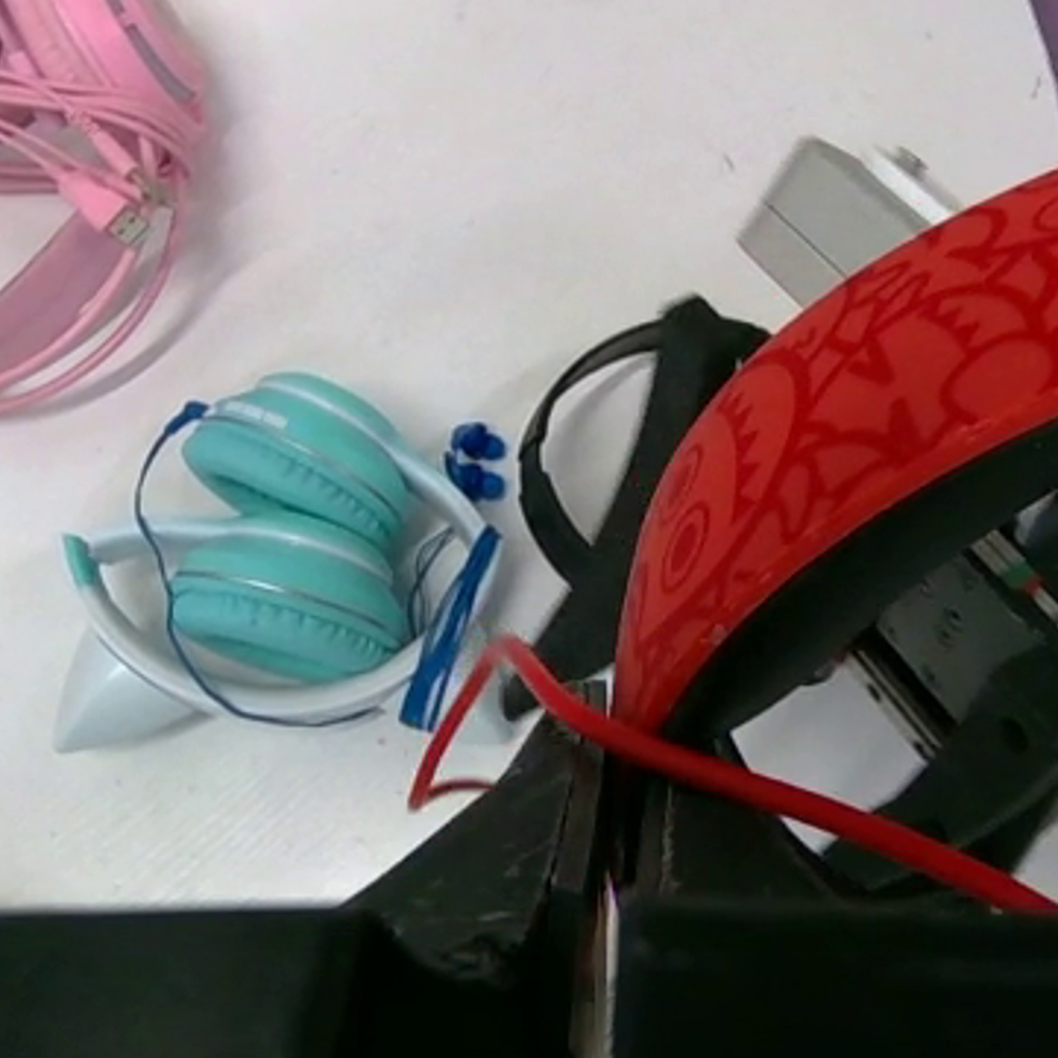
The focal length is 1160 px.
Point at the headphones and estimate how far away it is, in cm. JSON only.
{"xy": [297, 593], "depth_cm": 42.3}
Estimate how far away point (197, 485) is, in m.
0.507
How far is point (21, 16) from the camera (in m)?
0.454
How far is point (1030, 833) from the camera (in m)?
0.235
